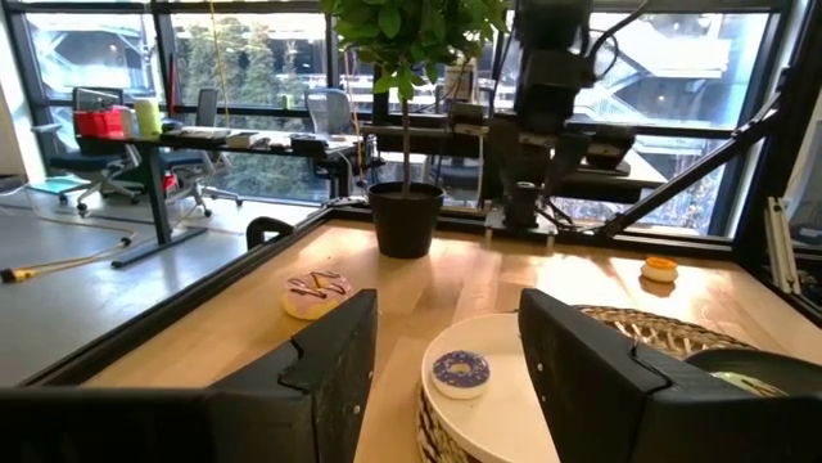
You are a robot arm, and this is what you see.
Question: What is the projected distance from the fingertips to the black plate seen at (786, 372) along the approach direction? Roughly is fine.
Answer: About 19 centimeters.

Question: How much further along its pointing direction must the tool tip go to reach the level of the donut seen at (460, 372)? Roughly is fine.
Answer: About 17 centimeters.

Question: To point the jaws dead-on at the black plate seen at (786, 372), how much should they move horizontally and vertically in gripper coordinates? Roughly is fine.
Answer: Right by 30 centimeters; down by 17 centimeters.

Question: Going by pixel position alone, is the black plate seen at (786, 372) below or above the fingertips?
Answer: Below.

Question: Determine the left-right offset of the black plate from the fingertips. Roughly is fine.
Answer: Right by 30 centimeters.

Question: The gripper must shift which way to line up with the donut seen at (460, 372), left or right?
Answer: Right.

